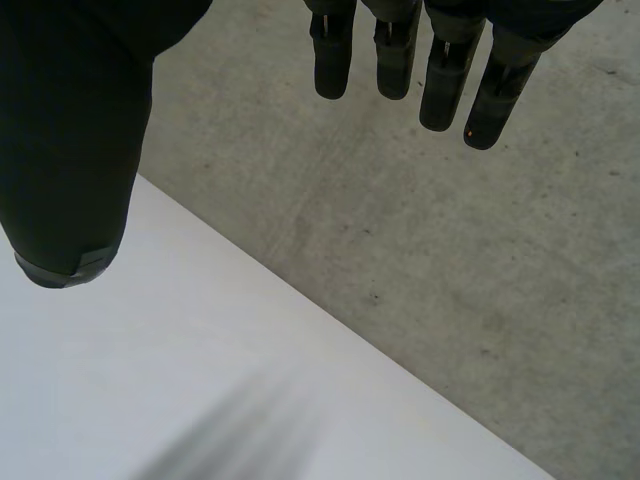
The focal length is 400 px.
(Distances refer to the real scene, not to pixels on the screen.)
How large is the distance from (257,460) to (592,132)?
0.633 m

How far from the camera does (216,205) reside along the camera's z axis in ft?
2.618

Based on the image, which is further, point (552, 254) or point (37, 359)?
point (552, 254)

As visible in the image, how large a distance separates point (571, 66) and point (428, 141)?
231 mm

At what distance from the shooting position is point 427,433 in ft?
1.761

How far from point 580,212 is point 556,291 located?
0.418 ft

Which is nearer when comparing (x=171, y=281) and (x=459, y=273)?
(x=171, y=281)

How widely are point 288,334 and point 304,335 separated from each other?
33 mm

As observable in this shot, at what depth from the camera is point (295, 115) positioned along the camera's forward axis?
0.732m

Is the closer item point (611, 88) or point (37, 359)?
point (37, 359)

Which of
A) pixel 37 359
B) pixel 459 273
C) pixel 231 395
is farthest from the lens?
pixel 459 273

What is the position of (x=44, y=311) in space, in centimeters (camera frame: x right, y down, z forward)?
(-25.4, 7.0, 36.4)

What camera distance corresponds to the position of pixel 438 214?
664 mm

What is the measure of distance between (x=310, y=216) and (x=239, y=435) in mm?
442

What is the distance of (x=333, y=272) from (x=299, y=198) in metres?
0.152

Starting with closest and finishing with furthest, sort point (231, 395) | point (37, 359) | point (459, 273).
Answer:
1. point (37, 359)
2. point (231, 395)
3. point (459, 273)

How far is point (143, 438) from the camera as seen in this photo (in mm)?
304

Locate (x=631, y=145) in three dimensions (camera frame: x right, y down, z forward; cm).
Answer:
(46.1, -13.4, 57.1)

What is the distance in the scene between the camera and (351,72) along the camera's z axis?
27.27 inches

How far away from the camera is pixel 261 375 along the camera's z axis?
451 millimetres

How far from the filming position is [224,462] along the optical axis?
0.323 metres

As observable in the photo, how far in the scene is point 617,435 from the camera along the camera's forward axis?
1.979 feet

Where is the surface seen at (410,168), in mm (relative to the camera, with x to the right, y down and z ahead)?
(161, -117, 673)
